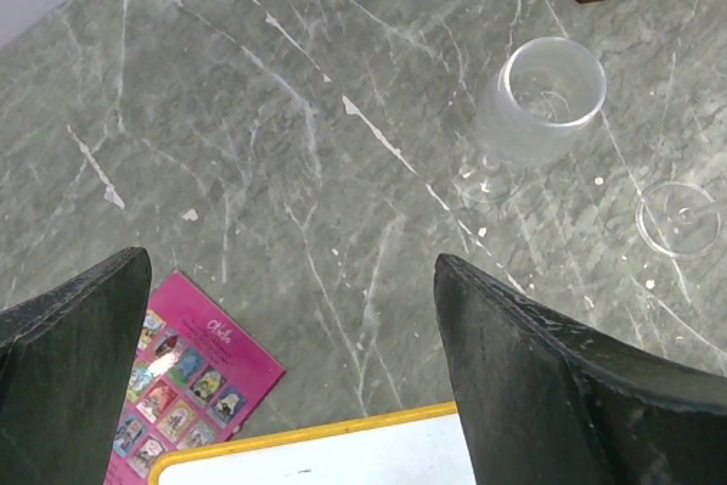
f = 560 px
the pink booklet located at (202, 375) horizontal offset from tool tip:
Left 8.1 cm
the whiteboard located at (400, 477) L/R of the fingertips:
Right
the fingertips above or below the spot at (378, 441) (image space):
Above
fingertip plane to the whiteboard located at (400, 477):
0.7 cm
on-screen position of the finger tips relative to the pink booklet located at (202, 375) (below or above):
Above
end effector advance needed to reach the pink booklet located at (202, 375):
10.6 cm
